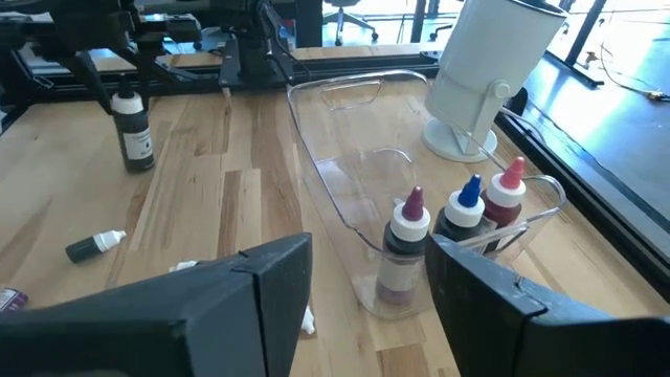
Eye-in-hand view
**Which way must you shift to be aligned with the dark bottle located at (131,122): left or right?**
Left.

**Depth to the dark bottle located at (131,122), please. (Unit: cm) No need to be exact.**
About 39 cm.

**Would a 30 cm advance of the TCP along its approach vector fall short of the red-labelled bottle located at (504,194)?**
No.

**Is the red-labelled bottle located at (504,194) positioned to the left or right of the gripper in this frame?**
Right.

